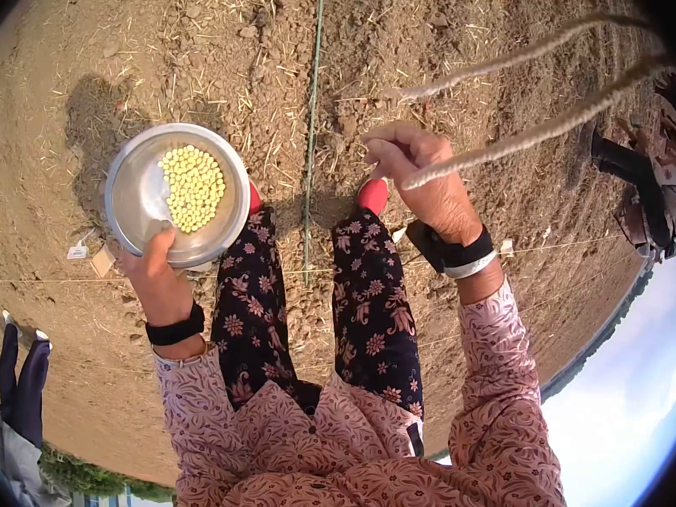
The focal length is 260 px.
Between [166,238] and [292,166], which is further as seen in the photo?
[292,166]

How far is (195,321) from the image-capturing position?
25.6cm

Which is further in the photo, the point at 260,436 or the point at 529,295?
the point at 529,295

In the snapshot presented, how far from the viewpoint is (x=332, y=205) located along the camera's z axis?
852 mm

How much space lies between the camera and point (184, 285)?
245 millimetres

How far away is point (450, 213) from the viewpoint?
8.71 inches

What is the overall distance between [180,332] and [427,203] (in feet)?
0.924

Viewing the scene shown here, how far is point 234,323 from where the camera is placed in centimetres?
43.7

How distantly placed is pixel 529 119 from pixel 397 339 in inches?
44.78

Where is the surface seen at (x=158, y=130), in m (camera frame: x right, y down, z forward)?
(-0.147, -0.103, 0.159)

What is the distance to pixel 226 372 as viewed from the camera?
38.6 centimetres

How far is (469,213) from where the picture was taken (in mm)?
224

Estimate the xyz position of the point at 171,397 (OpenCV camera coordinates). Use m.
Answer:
(-0.181, 0.159, 0.210)

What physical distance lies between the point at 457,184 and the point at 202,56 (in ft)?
2.231

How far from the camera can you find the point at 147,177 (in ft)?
0.680

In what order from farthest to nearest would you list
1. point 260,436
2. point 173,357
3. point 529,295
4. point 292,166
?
1. point 529,295
2. point 292,166
3. point 260,436
4. point 173,357

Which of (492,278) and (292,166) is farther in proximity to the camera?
(292,166)

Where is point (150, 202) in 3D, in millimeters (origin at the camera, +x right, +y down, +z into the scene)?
(-204, -56, 226)

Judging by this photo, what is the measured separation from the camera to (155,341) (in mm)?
210

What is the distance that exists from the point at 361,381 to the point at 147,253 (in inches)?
15.98

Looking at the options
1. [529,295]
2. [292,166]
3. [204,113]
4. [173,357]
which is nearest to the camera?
[173,357]

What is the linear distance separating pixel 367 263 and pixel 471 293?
396mm

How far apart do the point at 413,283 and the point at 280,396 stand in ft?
3.330
